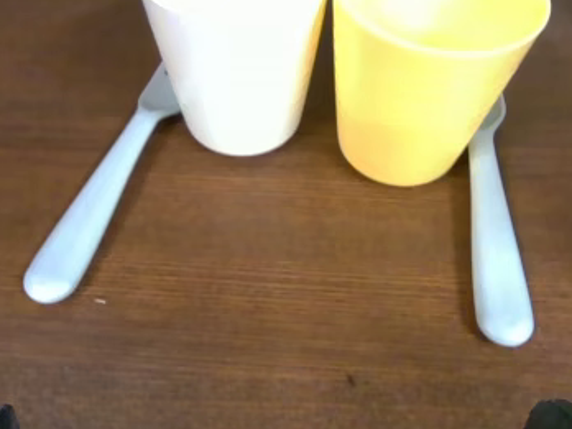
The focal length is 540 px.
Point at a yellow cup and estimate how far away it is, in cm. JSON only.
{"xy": [441, 5], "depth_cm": 22.3}
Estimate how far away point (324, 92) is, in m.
0.281
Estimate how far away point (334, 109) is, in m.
0.275
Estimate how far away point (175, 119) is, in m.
0.270
